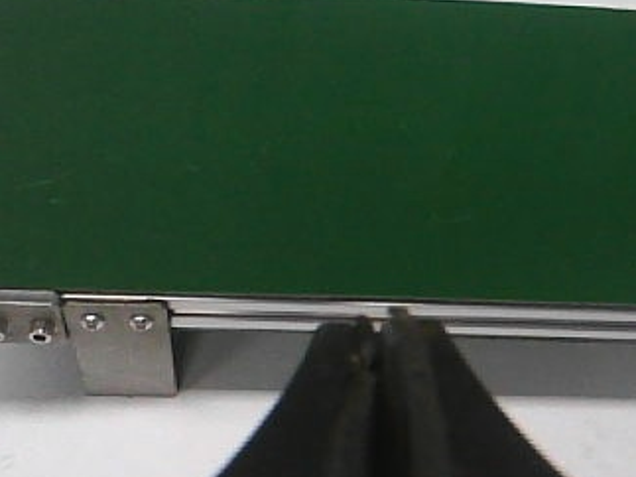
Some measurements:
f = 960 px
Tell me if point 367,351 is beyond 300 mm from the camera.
No.
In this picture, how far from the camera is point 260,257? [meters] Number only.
0.331
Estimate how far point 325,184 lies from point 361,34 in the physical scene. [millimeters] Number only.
79
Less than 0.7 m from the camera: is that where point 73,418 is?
Yes.
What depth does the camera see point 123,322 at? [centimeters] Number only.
32.8
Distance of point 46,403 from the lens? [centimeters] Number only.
37.3
